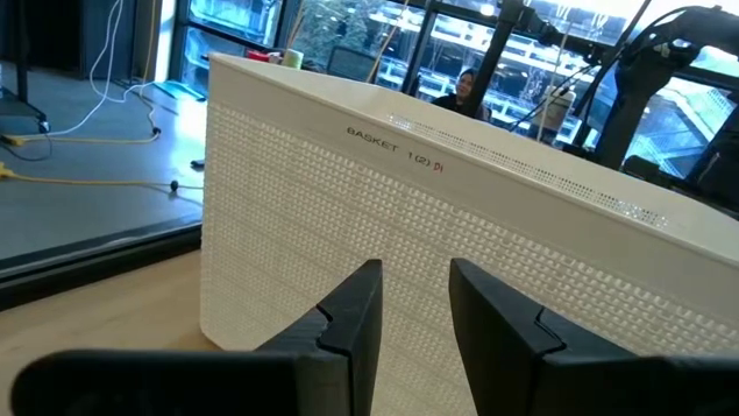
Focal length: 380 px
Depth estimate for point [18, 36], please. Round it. About 271 cm.
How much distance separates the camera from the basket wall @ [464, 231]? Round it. About 18 cm.
